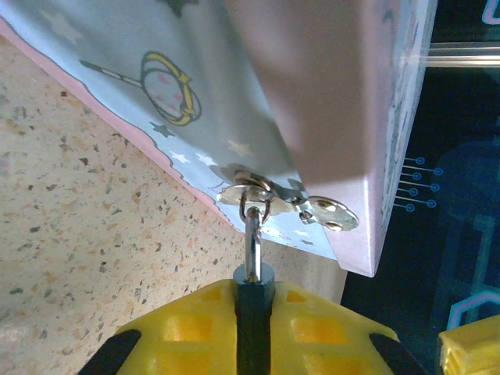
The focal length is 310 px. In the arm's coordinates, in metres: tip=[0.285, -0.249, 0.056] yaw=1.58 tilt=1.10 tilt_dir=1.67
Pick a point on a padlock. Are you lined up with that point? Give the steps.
Padlock: pixel (332, 213)
Going straight down, the gripper lands at: (145, 257)
Offset right in the picture: about 0.007 m
Offset up in the picture: about 0.031 m
Picture right, in the arm's axes = (cos(yaw), sin(yaw)) = (cos(1.58), sin(1.58)) = (-0.009, 1.000)
Picture up, in the arm's axes = (-sin(yaw), cos(yaw)) = (-1.000, -0.009)
Move = offset right * picture right + offset up * picture up = 0.007 * (-0.009, 1.000) + 0.031 * (-1.000, -0.009) = (-0.031, 0.007) m
Goal = tip + move = (0.285, -0.249) + (-0.031, 0.007) = (0.254, -0.242) m
Length of the move = sqrt((-0.031)^2 + 0.007^2) = 0.032 m
Lined up (within 0.02 m)? 0.032 >= 0.02, so no
